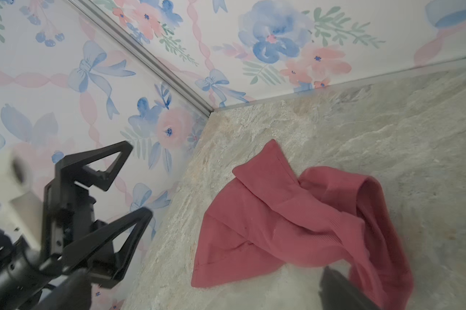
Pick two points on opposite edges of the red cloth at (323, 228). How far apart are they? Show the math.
True span ~ 32.6 cm
Opposite edges: (207, 209), (399, 241)
Span in pixels = sqrt((399 - 207)**2 + (241 - 209)**2) = 195 px
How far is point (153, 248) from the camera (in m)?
0.707
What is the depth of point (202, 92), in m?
0.819
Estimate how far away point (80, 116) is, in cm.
66.6
